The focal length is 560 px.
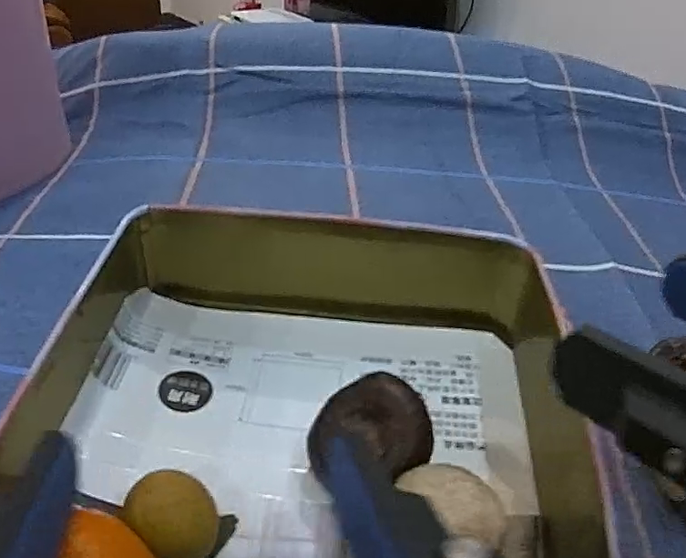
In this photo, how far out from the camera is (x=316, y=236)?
201 millimetres

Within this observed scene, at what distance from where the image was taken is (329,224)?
0.198 meters

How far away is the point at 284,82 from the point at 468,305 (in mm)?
227

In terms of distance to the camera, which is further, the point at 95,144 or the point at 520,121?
the point at 520,121

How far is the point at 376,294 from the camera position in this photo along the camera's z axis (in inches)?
8.50

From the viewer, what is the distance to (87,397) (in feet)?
0.537

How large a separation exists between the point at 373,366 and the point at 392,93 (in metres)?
0.232

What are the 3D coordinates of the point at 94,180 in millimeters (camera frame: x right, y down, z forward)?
(-144, -59, 301)

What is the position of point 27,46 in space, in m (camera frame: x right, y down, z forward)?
(-0.178, -0.143, 0.272)

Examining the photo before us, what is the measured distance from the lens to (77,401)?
15.9cm

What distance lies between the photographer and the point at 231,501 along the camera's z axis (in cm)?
15.3

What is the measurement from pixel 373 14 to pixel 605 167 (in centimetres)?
160.7

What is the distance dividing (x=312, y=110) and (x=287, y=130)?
25mm

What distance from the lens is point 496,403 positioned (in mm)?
194

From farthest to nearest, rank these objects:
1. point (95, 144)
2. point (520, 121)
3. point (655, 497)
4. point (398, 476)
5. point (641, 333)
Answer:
point (520, 121), point (95, 144), point (641, 333), point (655, 497), point (398, 476)

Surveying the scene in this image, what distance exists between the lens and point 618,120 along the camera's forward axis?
15.08 inches

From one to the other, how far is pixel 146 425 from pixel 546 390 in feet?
0.429

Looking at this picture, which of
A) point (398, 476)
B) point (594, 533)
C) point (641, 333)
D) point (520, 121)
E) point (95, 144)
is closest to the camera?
point (594, 533)

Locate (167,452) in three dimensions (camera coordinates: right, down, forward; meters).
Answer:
(-0.054, 0.055, 0.162)

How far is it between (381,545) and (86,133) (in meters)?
0.361

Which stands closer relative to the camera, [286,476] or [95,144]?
[286,476]

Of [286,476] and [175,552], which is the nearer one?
[175,552]

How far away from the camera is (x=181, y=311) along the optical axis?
0.213m
